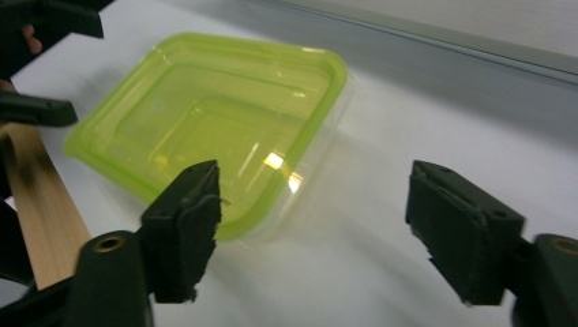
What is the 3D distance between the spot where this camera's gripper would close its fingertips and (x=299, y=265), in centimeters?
6.1

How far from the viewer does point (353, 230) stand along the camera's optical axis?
0.504ft

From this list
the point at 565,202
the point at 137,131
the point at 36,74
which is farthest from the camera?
the point at 36,74

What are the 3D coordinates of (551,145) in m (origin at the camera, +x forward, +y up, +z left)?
(0.145, 0.009, -0.130)

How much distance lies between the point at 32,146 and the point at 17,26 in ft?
0.365

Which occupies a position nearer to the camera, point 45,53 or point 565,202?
point 565,202

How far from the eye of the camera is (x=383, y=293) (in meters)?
0.134

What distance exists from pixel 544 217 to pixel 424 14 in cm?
14.2

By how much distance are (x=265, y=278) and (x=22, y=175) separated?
0.256 metres

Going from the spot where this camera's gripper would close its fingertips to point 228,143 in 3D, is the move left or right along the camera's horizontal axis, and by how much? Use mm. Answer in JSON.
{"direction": "left", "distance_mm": 51}

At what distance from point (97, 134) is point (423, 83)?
225 millimetres

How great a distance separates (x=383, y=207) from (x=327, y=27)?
0.534 feet

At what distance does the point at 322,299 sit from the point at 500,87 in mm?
155

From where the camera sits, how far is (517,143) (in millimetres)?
151

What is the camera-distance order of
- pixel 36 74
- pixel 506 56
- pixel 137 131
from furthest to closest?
pixel 36 74 → pixel 137 131 → pixel 506 56

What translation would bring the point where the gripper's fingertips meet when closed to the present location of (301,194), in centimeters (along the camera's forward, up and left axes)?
(6.1, -1.2, 0.1)

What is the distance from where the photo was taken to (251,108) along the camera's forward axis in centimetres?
21.7

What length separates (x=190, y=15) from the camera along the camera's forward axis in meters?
0.329

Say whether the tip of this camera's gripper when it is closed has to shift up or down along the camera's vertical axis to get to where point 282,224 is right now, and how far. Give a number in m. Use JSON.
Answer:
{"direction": "down", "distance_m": 0.028}

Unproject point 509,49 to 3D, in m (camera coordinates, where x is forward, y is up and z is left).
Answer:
(0.167, 0.064, -0.125)

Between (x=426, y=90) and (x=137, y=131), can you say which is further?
(x=137, y=131)

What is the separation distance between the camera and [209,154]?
210 millimetres

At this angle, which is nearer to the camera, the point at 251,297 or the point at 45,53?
the point at 251,297

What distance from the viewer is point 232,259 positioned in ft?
0.541

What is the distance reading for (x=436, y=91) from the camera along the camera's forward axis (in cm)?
18.1

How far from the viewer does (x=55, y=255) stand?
0.670ft

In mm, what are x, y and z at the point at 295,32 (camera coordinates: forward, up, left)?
(255, 113, -6)
